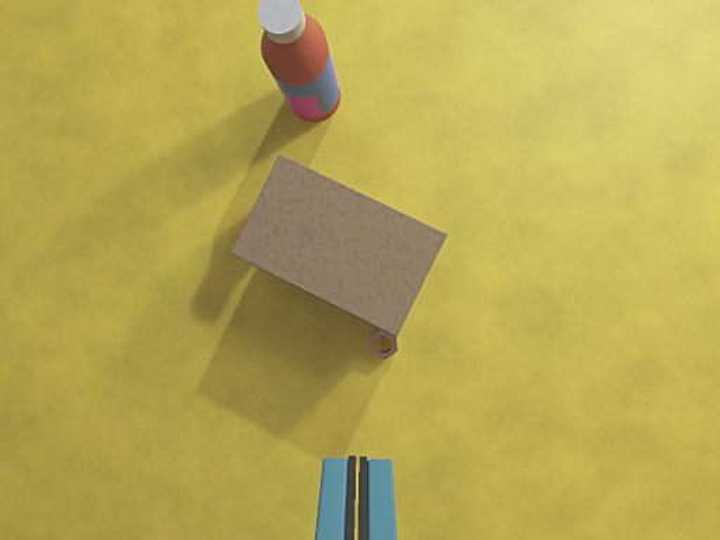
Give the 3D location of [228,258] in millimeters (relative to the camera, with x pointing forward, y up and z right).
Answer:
(452, 12, -130)

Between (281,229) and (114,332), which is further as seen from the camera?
(114,332)

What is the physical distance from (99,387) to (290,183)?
11.59 inches

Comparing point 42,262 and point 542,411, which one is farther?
point 42,262

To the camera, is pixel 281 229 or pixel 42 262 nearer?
pixel 281 229

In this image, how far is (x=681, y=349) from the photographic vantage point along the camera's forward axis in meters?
0.420

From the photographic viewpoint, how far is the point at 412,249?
35.4 centimetres

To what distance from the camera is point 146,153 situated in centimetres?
46.1

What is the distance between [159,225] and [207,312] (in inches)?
3.96

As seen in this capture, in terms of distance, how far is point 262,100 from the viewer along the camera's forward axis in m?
0.454

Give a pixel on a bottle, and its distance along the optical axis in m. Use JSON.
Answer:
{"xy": [298, 59], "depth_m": 0.338}

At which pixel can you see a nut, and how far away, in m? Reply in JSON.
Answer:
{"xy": [381, 353], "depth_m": 0.425}

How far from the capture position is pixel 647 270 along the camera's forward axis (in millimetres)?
424

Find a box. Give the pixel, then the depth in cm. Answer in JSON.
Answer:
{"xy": [339, 245], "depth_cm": 35.8}

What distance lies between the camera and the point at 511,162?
0.436 meters

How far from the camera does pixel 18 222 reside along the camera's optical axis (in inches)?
18.43

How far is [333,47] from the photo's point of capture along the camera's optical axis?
451mm

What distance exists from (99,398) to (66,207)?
19.7 centimetres

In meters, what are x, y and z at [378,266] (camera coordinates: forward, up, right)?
(0.355, 0.003, 0.015)

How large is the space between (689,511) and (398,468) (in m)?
0.266
